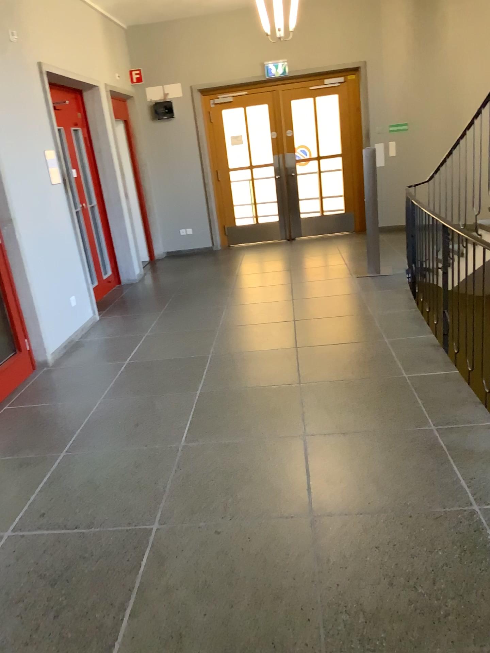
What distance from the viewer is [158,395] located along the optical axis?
146 inches

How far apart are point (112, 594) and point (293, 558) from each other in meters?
0.70

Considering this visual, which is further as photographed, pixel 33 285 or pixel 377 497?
pixel 33 285

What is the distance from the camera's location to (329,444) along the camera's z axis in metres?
2.88

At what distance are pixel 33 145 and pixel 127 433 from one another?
2779mm

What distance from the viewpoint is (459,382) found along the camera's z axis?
133 inches

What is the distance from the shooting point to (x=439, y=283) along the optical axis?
12.5ft

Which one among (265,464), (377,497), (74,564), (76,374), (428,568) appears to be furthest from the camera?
(76,374)

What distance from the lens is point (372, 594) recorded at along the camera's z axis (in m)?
1.91

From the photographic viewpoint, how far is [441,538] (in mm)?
2135

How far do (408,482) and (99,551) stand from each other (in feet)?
4.58

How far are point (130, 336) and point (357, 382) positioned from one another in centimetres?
227

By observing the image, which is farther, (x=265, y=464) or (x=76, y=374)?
(x=76, y=374)

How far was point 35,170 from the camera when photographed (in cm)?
462

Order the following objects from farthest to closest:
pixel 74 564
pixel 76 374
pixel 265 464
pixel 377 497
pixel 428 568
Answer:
pixel 76 374 > pixel 265 464 > pixel 377 497 > pixel 74 564 > pixel 428 568

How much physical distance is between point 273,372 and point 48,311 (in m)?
2.06

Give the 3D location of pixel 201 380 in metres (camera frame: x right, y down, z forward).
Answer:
(-0.30, 0.43, 3.87)

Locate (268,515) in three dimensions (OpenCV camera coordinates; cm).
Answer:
(11, 86, 239)

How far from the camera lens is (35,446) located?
3.23 m

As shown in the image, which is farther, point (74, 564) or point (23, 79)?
point (23, 79)

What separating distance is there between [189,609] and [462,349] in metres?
2.34

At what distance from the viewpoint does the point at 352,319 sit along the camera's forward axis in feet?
15.5

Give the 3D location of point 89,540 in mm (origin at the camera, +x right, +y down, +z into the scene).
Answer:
(-671, 963, 2361)
